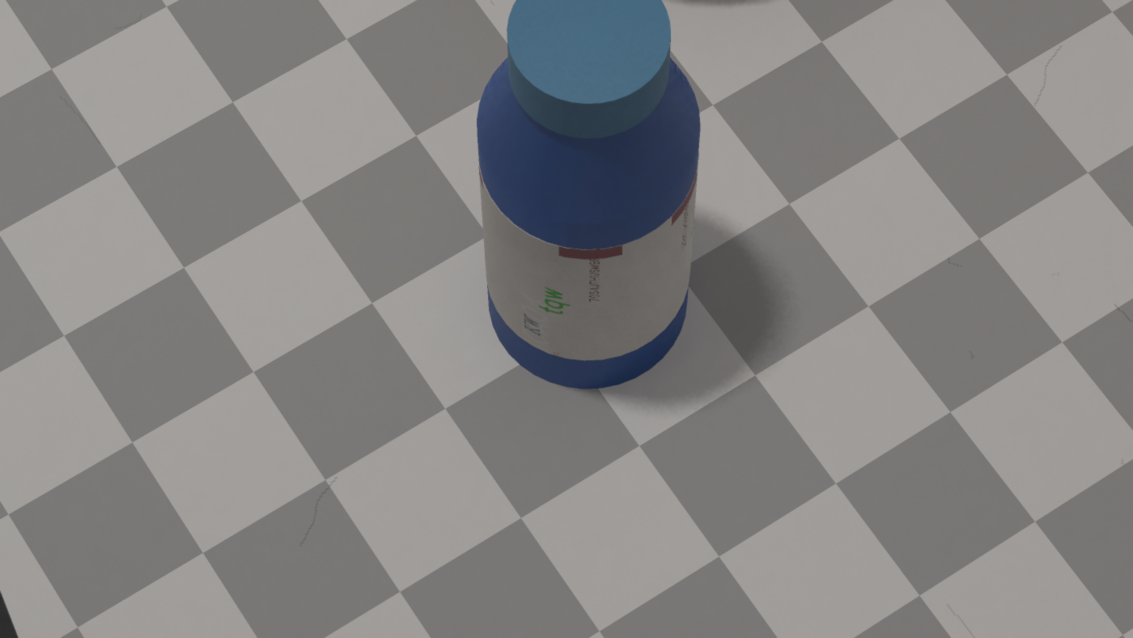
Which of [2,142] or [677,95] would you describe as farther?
[2,142]

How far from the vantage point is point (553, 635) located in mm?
603

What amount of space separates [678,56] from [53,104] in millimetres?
141

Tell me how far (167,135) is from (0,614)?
0.22 m

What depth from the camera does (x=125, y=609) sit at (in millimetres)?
606

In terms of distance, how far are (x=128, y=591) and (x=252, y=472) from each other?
0.04m

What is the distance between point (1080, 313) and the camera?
633 mm

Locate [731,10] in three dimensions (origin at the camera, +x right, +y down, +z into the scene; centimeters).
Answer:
(3.7, -7.0, 66.6)

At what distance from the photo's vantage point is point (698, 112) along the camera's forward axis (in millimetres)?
565

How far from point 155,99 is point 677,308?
132 mm

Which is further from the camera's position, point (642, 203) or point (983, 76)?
point (983, 76)

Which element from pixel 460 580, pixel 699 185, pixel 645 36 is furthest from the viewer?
pixel 699 185

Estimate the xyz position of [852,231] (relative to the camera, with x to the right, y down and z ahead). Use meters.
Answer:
(0.063, -0.019, 0.642)

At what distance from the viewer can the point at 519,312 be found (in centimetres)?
60.4

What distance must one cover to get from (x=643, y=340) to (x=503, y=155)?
0.238ft

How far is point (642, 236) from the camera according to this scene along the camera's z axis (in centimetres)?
56.7

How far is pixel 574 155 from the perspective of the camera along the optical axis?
1.787ft

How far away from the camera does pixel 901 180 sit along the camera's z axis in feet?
2.12

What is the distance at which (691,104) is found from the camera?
56.2cm

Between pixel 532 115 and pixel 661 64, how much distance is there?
0.03 m

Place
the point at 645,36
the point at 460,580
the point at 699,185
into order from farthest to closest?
1. the point at 699,185
2. the point at 460,580
3. the point at 645,36

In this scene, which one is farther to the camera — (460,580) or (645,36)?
(460,580)

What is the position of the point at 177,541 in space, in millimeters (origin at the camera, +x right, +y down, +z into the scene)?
(-81, 46, 612)
